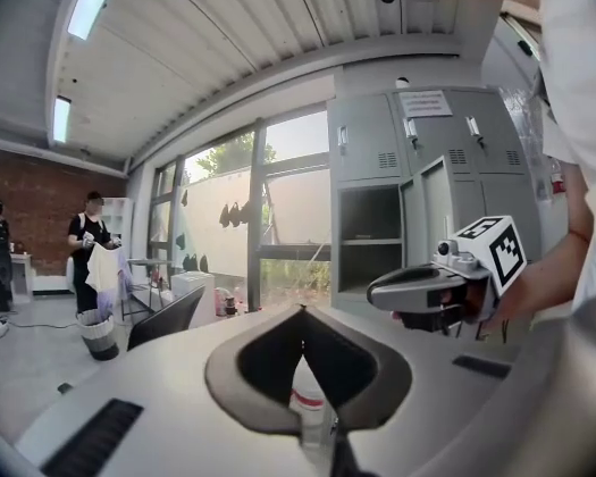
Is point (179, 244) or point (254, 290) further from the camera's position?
point (179, 244)

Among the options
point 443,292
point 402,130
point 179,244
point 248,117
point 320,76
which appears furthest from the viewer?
point 179,244

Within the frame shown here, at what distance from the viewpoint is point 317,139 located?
150.2 centimetres

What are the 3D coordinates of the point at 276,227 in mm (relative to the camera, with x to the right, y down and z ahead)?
(-215, -106, 1695)

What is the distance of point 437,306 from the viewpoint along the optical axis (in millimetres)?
146

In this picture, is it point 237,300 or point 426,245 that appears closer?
point 426,245

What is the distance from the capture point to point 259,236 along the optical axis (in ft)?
5.497

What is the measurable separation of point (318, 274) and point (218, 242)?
1222mm

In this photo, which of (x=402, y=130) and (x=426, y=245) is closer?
(x=426, y=245)

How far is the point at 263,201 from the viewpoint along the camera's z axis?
5.688ft

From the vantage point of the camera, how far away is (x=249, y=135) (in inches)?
71.33

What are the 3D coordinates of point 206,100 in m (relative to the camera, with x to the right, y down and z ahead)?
(-1.150, -1.681, 1.581)

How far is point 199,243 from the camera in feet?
6.764

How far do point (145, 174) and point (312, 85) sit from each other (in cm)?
326.5

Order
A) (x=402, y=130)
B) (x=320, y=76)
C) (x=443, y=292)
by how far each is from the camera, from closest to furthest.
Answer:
(x=443, y=292)
(x=402, y=130)
(x=320, y=76)

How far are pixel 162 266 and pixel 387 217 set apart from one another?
3119 mm

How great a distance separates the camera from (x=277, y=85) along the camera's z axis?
131.4cm

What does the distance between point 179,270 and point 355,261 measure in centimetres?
242.2

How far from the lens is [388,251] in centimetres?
90.9

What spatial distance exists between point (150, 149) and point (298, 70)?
2684 millimetres

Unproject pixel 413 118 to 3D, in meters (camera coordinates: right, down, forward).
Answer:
(0.490, -0.496, 0.537)

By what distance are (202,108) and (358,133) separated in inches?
80.75

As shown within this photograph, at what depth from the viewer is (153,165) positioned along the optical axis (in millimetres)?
2512
